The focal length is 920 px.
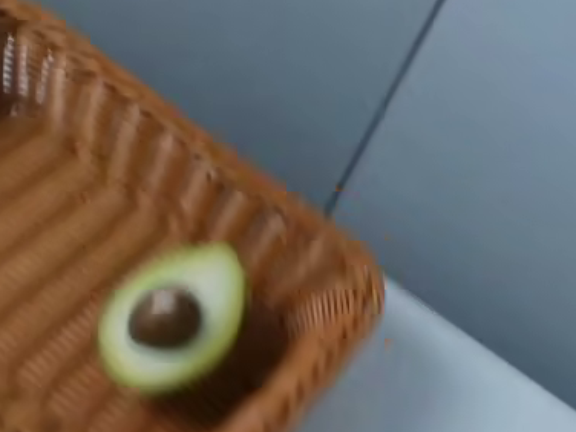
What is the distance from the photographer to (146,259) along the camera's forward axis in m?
0.515

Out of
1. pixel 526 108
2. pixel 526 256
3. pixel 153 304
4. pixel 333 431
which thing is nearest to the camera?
pixel 153 304

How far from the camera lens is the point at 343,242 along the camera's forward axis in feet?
1.587

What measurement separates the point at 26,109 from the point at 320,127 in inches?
9.55

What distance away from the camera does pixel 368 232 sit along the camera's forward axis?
29.92 inches

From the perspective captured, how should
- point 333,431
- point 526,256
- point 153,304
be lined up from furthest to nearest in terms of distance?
1. point 526,256
2. point 333,431
3. point 153,304

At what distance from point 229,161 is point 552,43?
201mm

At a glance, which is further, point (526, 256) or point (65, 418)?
point (526, 256)

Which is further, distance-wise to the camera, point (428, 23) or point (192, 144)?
point (428, 23)

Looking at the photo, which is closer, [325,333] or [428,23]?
[325,333]

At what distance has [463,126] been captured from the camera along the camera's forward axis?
623 millimetres

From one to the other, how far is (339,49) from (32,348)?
300mm

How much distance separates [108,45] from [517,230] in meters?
0.381

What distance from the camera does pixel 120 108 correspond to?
0.510 m

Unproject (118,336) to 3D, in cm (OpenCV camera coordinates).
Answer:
(-8.4, 6.0, 45.4)

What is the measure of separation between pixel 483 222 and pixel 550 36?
0.172 meters

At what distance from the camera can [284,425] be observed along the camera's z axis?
430 millimetres

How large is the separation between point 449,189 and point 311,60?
13.5cm

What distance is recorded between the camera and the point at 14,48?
530 mm

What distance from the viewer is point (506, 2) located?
541 mm

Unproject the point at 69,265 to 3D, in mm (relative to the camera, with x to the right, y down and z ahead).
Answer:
(-119, 27, 503)

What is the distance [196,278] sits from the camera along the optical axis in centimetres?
47.1

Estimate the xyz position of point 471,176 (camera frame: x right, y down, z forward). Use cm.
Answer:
(12.8, -2.7, 64.8)
